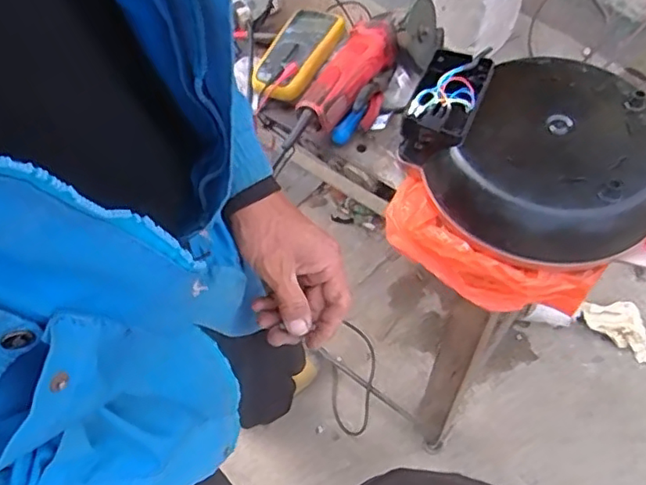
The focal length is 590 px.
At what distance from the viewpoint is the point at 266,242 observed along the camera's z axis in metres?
0.476

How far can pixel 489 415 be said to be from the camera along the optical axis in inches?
56.32

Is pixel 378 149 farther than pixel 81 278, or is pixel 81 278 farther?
pixel 378 149

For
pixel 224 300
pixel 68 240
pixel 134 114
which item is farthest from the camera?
pixel 224 300

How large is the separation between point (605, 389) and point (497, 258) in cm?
92.6

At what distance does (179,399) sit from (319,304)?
14.9 cm

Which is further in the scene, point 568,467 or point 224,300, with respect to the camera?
point 568,467

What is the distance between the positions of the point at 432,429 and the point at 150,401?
0.947m

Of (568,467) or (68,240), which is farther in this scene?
(568,467)

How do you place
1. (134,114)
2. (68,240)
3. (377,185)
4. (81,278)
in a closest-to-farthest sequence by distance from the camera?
(68,240), (81,278), (134,114), (377,185)

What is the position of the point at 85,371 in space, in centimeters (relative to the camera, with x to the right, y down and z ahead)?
(-11.2, 6.2, 27.1)

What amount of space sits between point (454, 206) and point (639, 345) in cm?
98.4

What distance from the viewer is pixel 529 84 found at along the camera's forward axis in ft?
2.766

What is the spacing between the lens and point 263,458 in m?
1.359

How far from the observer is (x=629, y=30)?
159.0 centimetres

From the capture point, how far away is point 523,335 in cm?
154.3

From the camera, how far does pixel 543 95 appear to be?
0.838 meters

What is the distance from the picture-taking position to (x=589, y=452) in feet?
4.556

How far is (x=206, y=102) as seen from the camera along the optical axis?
0.292 metres

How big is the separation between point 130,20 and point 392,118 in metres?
0.682

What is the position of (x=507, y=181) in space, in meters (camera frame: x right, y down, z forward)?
(0.221, -0.068, 0.742)

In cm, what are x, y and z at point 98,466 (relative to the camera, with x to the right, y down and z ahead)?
(-16.0, 16.0, 40.0)

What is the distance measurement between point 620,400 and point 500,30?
0.955 metres
